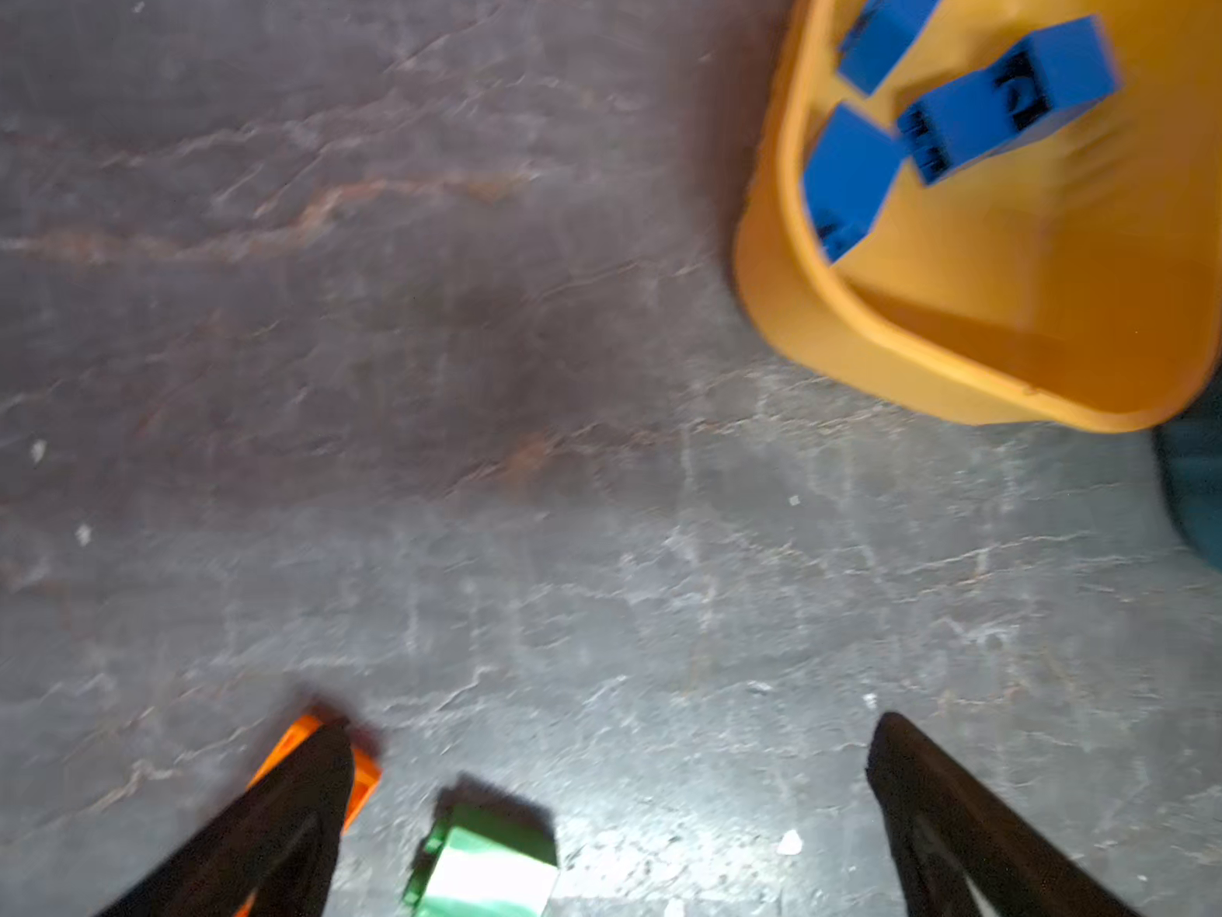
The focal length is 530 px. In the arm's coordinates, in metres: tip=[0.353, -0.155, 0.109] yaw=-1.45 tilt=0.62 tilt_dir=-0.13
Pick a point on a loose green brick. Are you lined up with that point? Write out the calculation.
Loose green brick: at (490, 862)
Where the gripper would land if lowered straight down: (560, 634)
Gap right in the image ≈ -0.023 m
Gap up in the image ≈ -0.062 m
Image right, in the arm's axes = (cos(yaw), sin(yaw)) = (cos(-1.45), sin(-1.45)) = (0.121, -0.993)
Image up, in the arm's axes = (-sin(yaw), cos(yaw)) = (0.993, 0.121)
Move = gap right × image right + gap up × image up = -0.023 × (0.121, -0.993) + (-0.062) × (0.993, 0.121) = (-0.064, 0.015) m
Target = tip + move = (0.353, -0.155) + (-0.064, 0.015) = (0.289, -0.140) m
Length of the move = √((-0.064)² + 0.015²) = 0.066 m
Lined up (within 0.02 m)? 0.066 ≥ 0.02, so no
